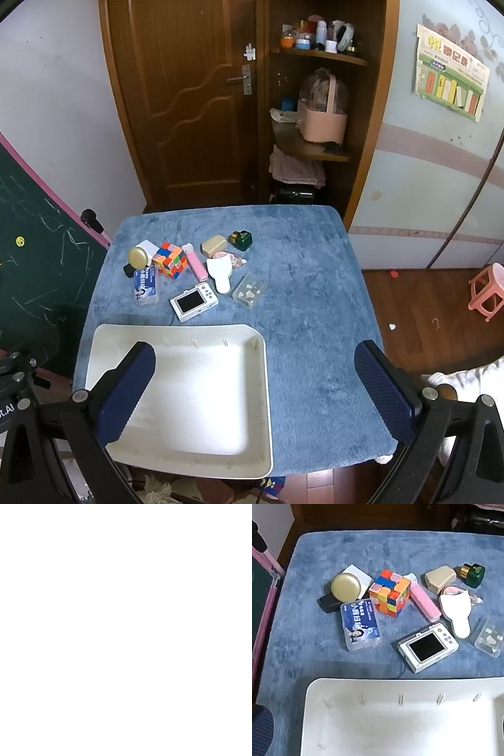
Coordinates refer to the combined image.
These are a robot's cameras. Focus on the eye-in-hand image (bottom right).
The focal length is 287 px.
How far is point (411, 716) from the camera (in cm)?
41.5
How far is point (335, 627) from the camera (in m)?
0.501
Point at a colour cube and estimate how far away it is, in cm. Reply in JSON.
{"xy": [391, 592], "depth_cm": 47.5}
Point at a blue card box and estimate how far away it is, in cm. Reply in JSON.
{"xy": [360, 625], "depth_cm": 46.7}
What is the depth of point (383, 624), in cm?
50.5
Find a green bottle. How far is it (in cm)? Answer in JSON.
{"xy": [472, 574], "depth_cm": 52.7}
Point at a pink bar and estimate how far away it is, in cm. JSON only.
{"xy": [425, 600], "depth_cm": 50.7}
